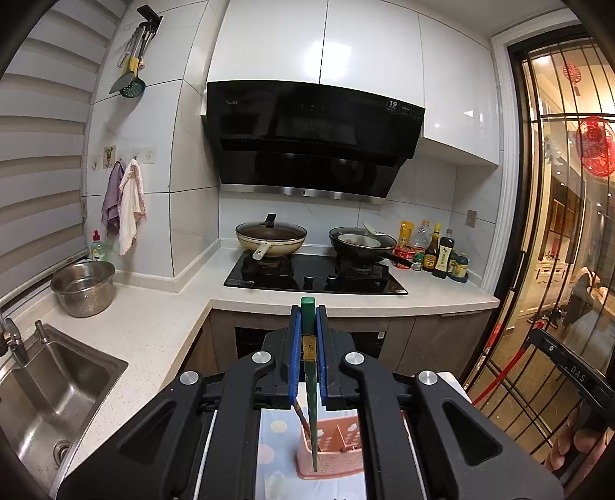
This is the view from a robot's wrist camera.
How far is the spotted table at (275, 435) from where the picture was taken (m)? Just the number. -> 0.367
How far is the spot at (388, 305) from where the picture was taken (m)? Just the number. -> 0.840
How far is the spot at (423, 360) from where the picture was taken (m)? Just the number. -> 0.949
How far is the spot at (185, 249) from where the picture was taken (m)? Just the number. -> 0.837
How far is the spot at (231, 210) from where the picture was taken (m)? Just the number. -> 1.263
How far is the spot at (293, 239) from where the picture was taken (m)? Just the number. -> 0.966
